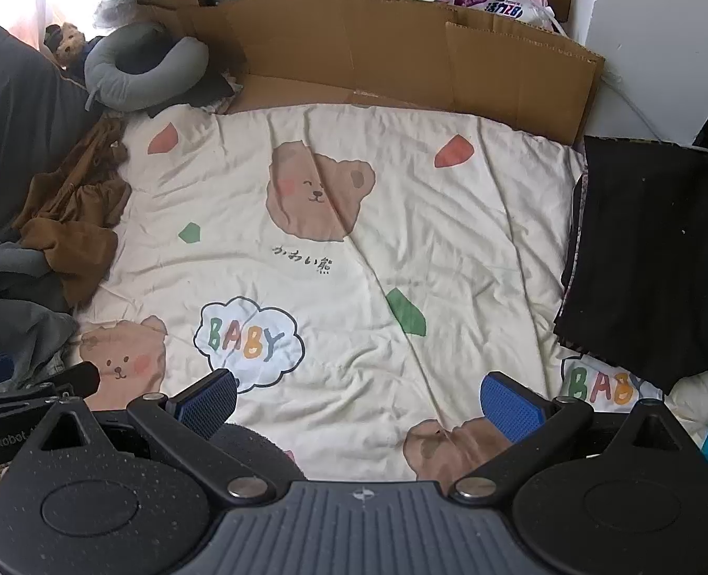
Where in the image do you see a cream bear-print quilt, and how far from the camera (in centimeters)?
[369, 241], 58.0 centimeters

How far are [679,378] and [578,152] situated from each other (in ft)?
1.370

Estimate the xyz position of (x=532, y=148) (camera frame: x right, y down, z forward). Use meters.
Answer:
(0.293, -0.229, 0.571)

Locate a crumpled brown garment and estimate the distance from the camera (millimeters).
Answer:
(74, 218), 628 millimeters

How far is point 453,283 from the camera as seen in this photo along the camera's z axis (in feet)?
1.735

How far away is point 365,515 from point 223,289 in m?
0.582

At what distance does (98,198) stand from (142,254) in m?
0.173

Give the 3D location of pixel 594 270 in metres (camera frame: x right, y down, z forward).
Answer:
(0.298, -0.021, 0.422)

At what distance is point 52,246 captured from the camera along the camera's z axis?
1.863ft

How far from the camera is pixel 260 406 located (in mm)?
510

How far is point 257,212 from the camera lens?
63.9cm

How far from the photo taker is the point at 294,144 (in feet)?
2.229

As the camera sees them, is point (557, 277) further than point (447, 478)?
Yes

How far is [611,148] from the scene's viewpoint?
1.519 ft

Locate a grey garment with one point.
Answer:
[3, 283]

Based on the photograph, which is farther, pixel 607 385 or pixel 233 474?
pixel 607 385

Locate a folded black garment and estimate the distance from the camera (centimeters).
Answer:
(647,252), 40.0 centimeters

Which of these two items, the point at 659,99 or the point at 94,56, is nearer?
the point at 659,99

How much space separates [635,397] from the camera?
413 mm

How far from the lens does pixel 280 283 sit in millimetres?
581

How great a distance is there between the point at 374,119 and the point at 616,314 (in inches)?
20.67
